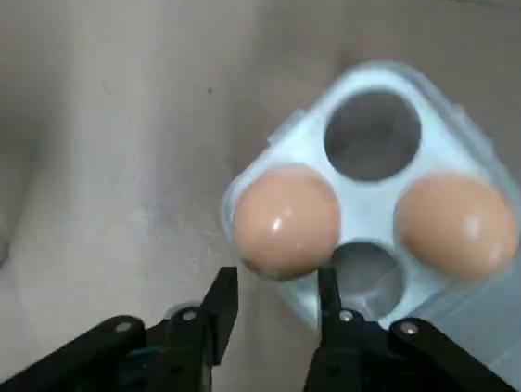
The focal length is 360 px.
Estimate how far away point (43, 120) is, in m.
0.18
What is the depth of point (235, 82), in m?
0.17
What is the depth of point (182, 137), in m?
0.18
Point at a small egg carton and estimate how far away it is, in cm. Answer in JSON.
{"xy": [382, 131], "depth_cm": 17.5}
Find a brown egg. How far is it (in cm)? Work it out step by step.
Pixel: (456, 224)
Endpoints: (435, 267), (481, 180)
Apparent size = sqrt((481 - 435)**2 + (267 - 180)**2) = 98 px
Physical size ~ 3.5 cm
Distance = focal length * physical size / apparent size = 360 * 3.5 / 98 = 12.9 cm
